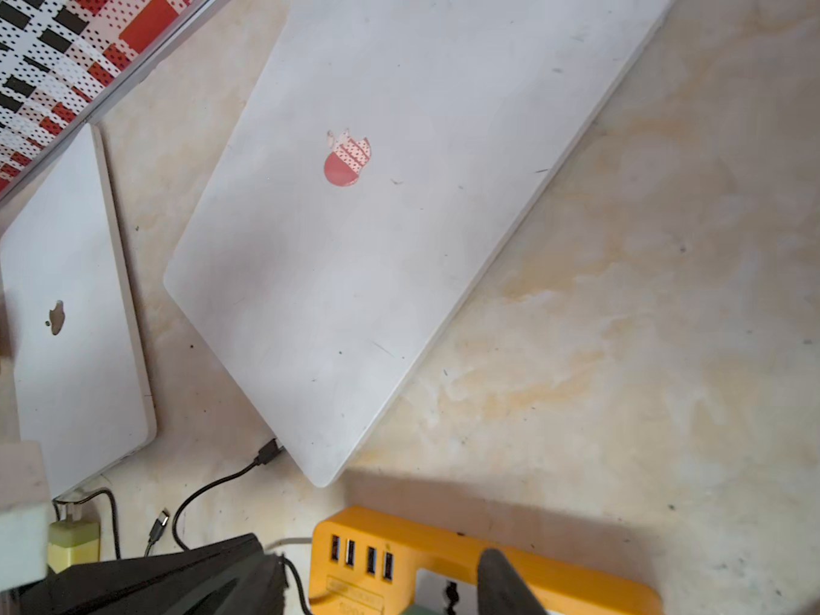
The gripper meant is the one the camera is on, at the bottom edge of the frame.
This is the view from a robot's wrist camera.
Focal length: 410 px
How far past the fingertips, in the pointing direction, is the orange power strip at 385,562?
7.4 cm
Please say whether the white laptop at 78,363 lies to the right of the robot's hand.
no
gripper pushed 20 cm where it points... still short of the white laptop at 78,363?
yes
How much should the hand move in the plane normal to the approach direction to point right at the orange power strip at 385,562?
0.4 cm to the right; 8.5 cm down
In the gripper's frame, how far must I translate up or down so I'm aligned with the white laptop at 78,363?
8.7 cm down
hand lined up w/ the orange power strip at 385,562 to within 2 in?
no
